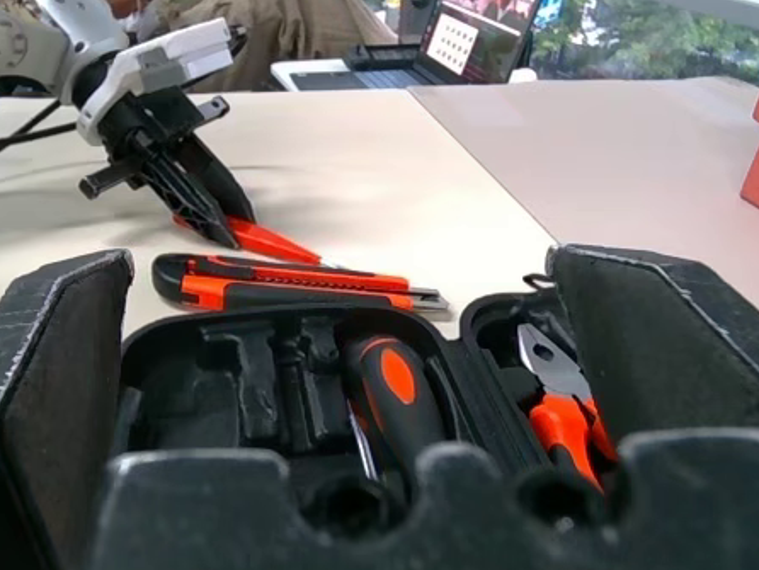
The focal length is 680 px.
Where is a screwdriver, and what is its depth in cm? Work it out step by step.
Pixel: (385, 370)
Endpoints: (369, 420), (434, 399)
Size in the image = √((434 - 369)² + (420 - 399)²) = 68 px
Physical size ≈ 2.7 cm
Distance from the camera = focal length · physical size / size in the image = 680 · 2.7 / 68 = 27.0 cm
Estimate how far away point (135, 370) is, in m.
0.281
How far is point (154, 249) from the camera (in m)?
0.404
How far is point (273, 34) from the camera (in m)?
1.290
